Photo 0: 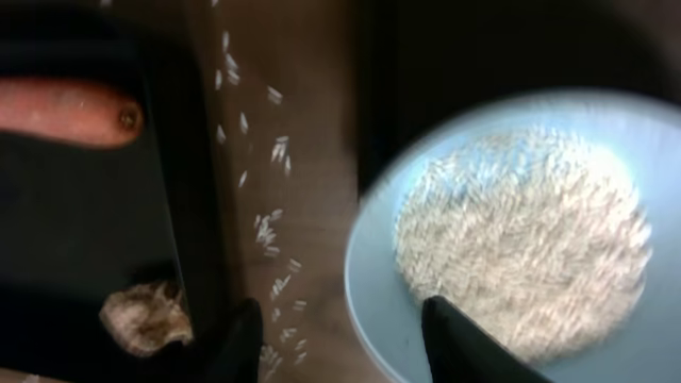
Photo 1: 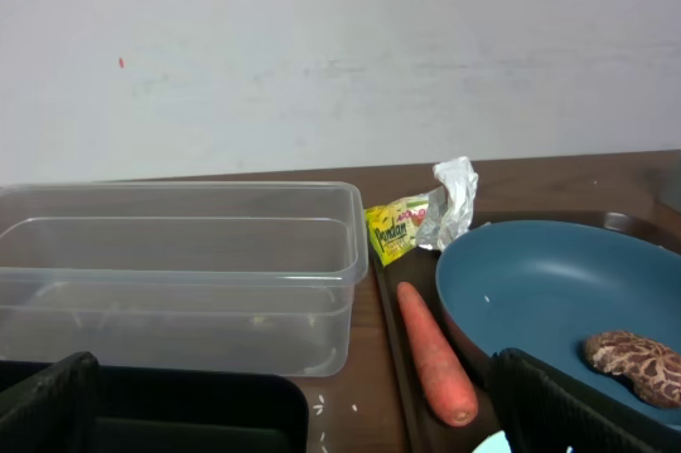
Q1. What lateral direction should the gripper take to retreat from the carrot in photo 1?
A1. left

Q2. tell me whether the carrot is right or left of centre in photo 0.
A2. left

